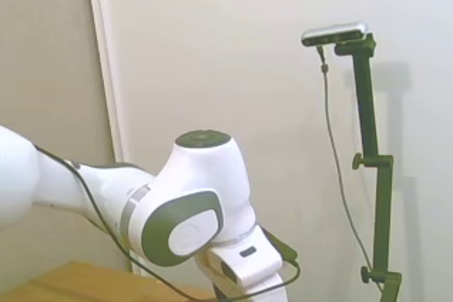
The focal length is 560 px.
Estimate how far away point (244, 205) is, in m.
0.69
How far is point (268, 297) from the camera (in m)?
0.69
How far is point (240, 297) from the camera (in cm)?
74.8
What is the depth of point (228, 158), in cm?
65.8
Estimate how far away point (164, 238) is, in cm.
62.4
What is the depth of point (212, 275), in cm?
82.0
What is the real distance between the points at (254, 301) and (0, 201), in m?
0.34
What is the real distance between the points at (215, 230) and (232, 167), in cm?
7.7
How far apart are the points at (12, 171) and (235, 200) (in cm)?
29.0
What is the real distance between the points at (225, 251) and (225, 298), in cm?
16.4
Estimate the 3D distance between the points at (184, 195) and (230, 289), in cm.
20.1
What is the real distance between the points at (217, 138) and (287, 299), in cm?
22.1
